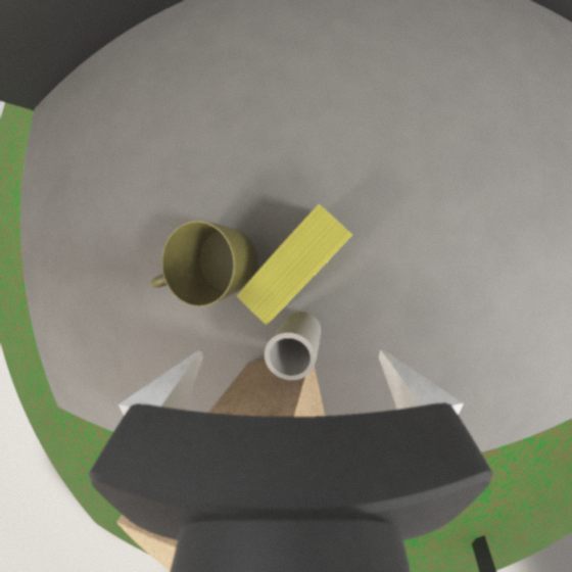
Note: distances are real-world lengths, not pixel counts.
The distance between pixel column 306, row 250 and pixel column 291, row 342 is 11.4 cm.
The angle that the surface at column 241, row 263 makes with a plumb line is 1 degree.
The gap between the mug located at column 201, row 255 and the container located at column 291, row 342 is 5.4 cm.
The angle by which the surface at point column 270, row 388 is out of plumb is 0 degrees.
